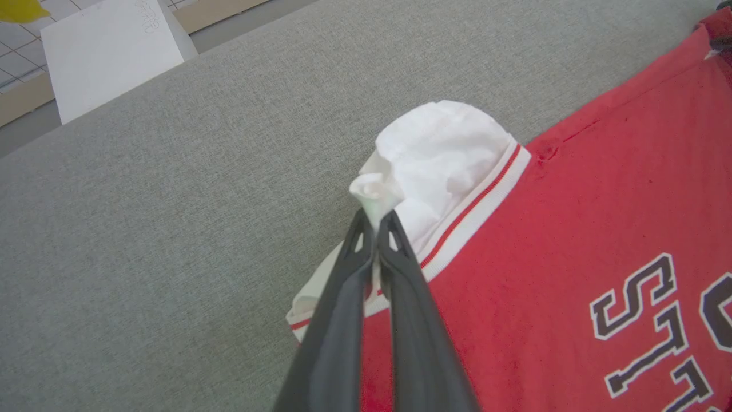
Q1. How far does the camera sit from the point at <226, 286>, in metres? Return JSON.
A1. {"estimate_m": 0.157}

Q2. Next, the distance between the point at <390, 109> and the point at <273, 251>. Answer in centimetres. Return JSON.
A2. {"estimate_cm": 11.9}

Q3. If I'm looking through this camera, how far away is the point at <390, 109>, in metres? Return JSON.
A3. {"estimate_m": 0.190}

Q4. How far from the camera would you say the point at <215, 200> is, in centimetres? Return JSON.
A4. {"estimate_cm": 17.2}

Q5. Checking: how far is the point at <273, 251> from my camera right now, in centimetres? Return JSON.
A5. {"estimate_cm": 16.2}

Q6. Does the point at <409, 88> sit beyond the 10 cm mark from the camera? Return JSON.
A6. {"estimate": true}

